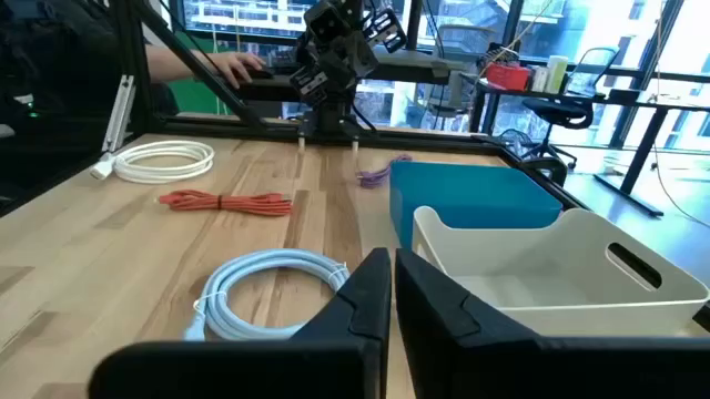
Point column 490, row 51 has a depth from the camera of 2.546 m.
The image puts point column 435, row 359 at a depth of 0.068 m.
The camera's distance to point column 659, row 73 is greater than its distance to point column 231, row 218 by 2.926 m.
Seen from the camera, of point column 348, row 316 and point column 100, row 330 the further one is point column 100, row 330.
Taking depth into account, point column 490, row 51 and point column 231, row 218 are 2.600 m apart.
From the viewpoint of this photo, point column 362, row 272 is 0.087 m away.
